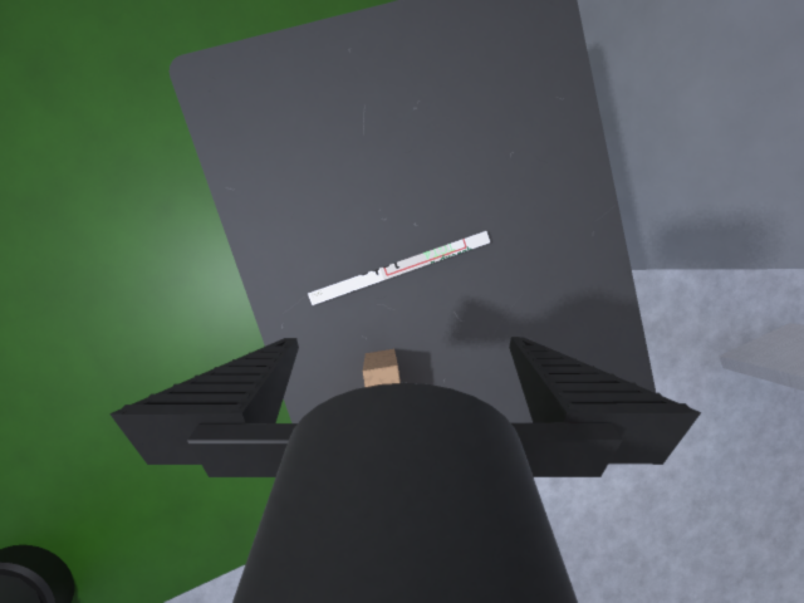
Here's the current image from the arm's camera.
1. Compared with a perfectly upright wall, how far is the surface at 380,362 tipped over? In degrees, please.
1 degree
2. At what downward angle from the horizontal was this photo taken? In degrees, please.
83 degrees
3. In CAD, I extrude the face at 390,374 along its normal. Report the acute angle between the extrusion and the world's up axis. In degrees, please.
1 degree
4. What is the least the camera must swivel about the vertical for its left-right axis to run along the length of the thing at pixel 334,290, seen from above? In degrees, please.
19 degrees
